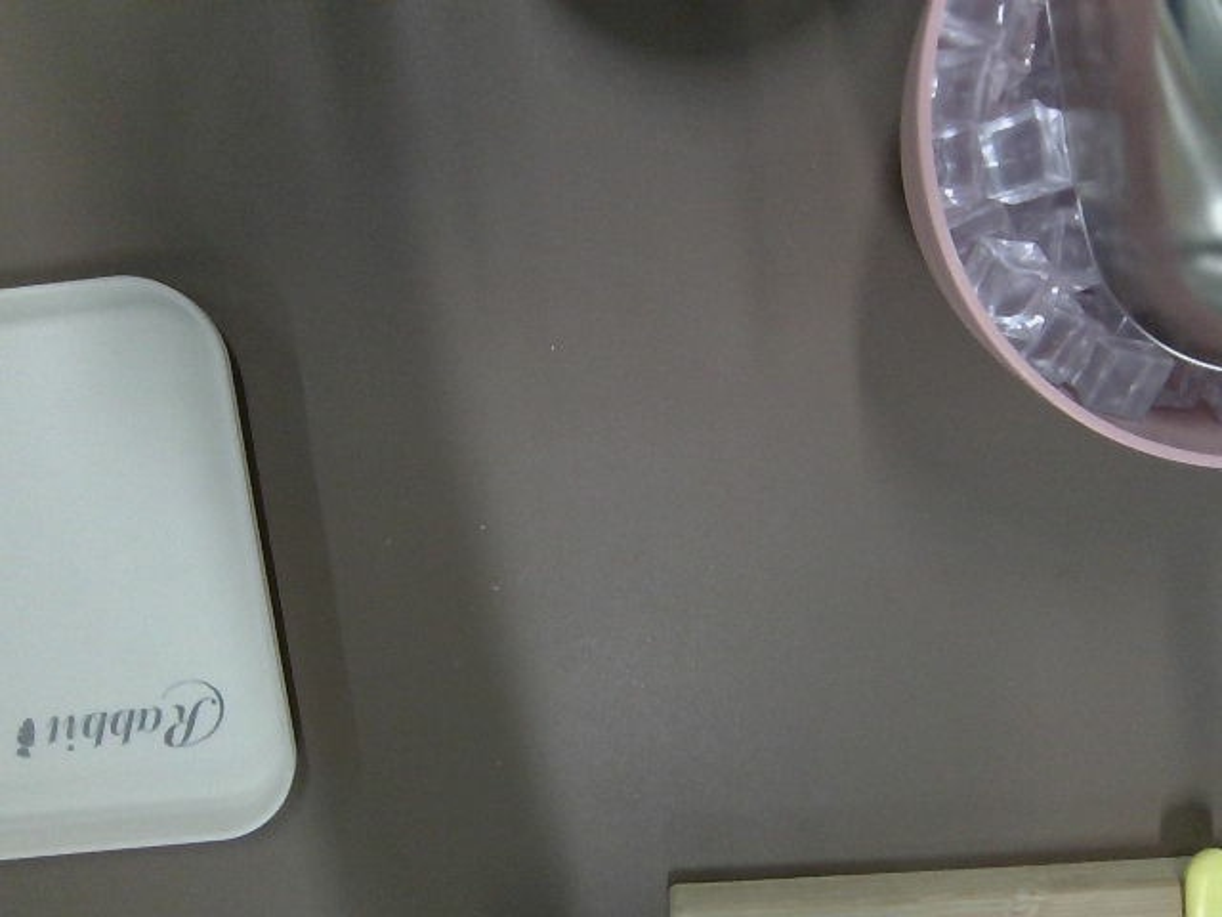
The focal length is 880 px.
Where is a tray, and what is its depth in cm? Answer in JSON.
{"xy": [117, 574], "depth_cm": 35.2}
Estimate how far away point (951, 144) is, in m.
0.267
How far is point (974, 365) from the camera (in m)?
0.342
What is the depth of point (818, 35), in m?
0.322
